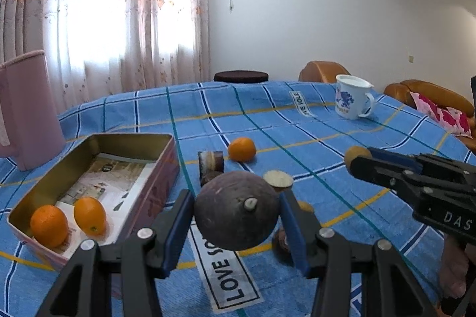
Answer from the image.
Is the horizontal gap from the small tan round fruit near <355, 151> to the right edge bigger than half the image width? No
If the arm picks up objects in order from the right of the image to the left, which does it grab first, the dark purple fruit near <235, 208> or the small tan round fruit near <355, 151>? The small tan round fruit
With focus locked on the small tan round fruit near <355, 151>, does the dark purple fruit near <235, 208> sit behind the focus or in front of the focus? In front of the focus
